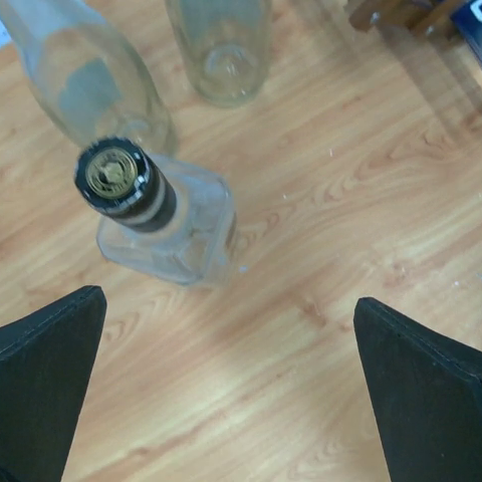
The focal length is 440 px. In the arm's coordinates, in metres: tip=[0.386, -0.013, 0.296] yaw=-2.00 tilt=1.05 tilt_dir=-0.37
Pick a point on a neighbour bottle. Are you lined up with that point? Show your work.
Neighbour bottle: pixel (220, 27)
Where the gripper would land if it went straight down: (258, 315)
Gap right in the image ≈ -0.026 m
Gap up in the image ≈ 0.213 m
Image right, in the arm's axes = (cos(yaw), sin(yaw)) = (cos(-2.00), sin(-2.00)) = (-0.416, -0.909)
Image up, in the arm's axes = (-sin(yaw), cos(yaw)) = (0.909, -0.416)
Move = gap right × image right + gap up × image up = -0.026 × (-0.416, -0.909) + 0.213 × (0.909, -0.416) = (0.204, -0.065) m
Target = tip + move = (0.386, -0.013) + (0.204, -0.065) = (0.590, -0.078) m
Length of the move = √(0.204² + (-0.065)²) = 0.214 m
Lined up (within 0.02 m)? 0.214 ≥ 0.02, so no
